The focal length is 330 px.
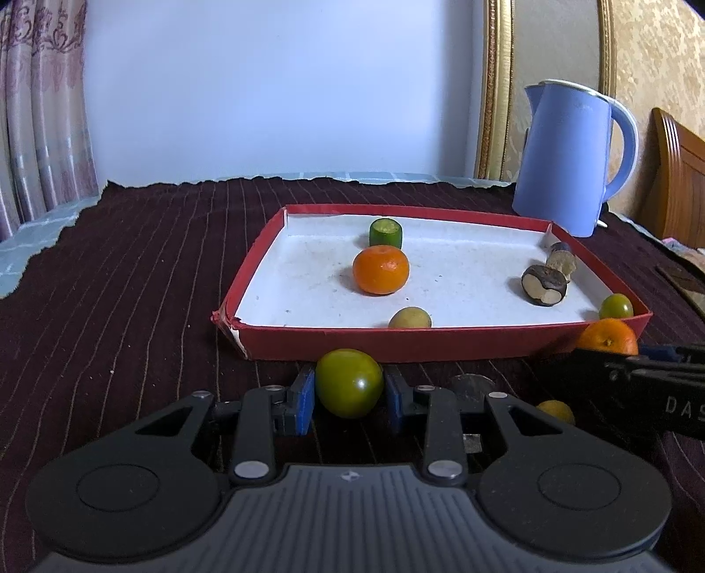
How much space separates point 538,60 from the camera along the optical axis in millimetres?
565

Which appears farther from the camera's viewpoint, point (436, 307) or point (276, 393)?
point (436, 307)

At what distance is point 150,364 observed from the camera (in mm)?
184

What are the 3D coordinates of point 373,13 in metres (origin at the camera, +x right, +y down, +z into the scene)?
(0.063, -0.717, 0.620)

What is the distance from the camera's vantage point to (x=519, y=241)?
348 millimetres

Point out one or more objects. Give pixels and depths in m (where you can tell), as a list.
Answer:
- pale tiled tabletop (35, 234)
- dark striped cloth (132, 273): 0.280 m
- pinkish patterned curtain (40, 115)
- plain pale wall (282, 88): 0.743 m
- blue electric kettle (569, 159): 0.371 m

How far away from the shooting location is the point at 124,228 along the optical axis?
15.07 inches

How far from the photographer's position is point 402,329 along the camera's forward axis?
175 mm

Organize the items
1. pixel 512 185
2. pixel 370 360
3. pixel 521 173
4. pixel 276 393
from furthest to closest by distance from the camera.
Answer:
1. pixel 512 185
2. pixel 521 173
3. pixel 370 360
4. pixel 276 393

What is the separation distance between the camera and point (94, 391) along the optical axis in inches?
6.16

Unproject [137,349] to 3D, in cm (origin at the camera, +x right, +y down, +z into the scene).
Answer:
(-14.7, 3.9, 19.3)

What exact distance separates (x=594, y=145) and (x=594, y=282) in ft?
0.831

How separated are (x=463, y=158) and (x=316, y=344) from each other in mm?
826

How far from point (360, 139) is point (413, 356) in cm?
77.0

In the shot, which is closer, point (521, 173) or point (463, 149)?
point (521, 173)

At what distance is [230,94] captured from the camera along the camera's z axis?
747mm

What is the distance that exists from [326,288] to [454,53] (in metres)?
0.794

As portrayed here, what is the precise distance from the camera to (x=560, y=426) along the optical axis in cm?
6.7
